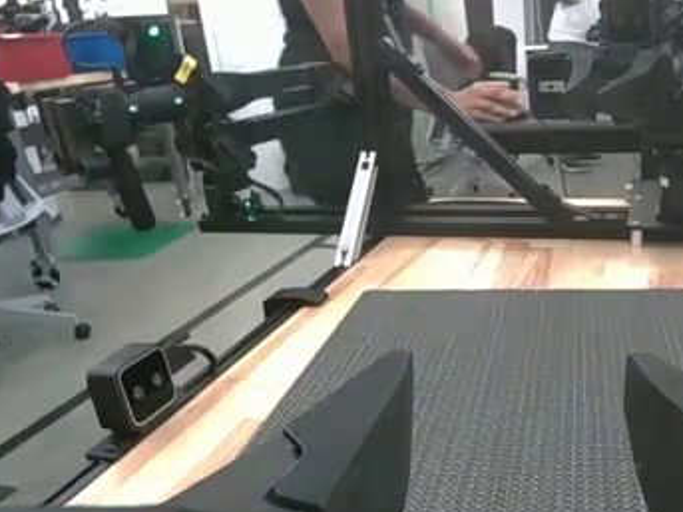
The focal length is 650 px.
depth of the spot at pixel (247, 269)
around 133.1 inches
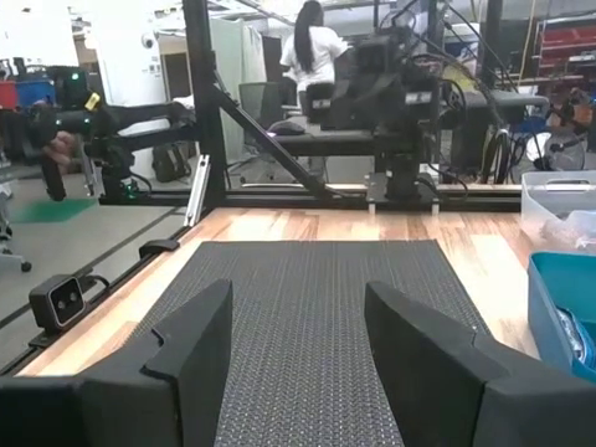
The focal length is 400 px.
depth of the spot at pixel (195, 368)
around 2.6 inches
